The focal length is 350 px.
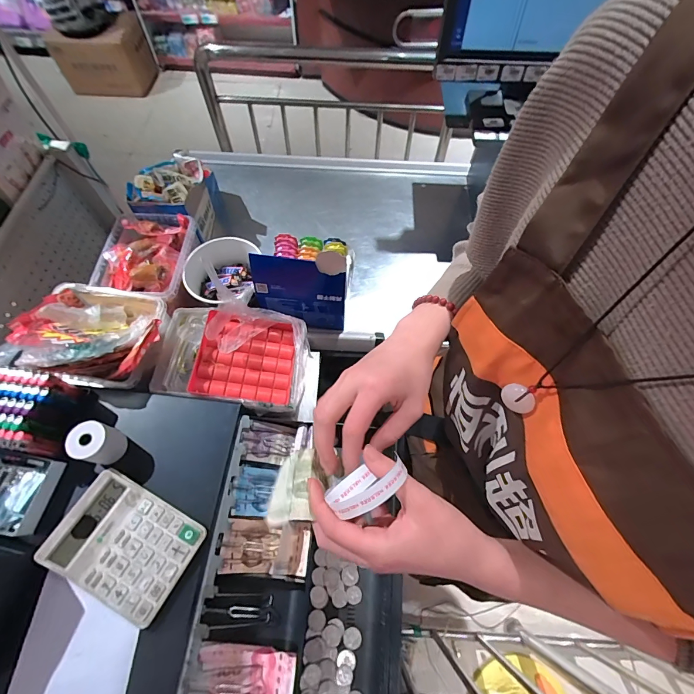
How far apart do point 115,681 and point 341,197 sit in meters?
0.96

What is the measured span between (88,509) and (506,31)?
0.89 metres

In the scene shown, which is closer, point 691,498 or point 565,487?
point 691,498

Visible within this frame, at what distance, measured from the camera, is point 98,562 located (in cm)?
43.7

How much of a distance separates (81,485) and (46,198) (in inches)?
25.00

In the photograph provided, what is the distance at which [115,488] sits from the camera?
0.47 meters

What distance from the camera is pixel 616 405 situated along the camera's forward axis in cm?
19.8

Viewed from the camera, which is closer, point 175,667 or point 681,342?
point 681,342

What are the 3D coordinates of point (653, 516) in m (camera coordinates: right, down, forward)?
(0.162, 0.089, 0.186)

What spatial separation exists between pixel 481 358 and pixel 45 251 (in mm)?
925

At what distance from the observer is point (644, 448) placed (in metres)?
0.19

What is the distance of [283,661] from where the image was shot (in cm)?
46.5

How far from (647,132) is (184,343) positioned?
634mm

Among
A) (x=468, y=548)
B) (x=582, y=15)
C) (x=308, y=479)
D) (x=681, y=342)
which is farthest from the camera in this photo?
(x=582, y=15)

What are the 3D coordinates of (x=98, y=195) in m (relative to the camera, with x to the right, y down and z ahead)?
(-0.605, -0.369, 0.861)

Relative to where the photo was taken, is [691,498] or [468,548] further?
[468,548]

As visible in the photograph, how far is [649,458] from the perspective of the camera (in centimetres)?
18.5

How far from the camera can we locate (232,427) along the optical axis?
1.771 feet

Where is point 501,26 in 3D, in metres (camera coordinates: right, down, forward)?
(0.227, -0.471, 0.518)

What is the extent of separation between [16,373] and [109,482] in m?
0.20

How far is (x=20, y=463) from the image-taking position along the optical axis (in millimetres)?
473

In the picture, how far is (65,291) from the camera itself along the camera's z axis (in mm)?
610

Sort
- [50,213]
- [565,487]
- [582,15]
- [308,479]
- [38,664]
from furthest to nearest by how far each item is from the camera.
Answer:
[50,213]
[582,15]
[38,664]
[308,479]
[565,487]
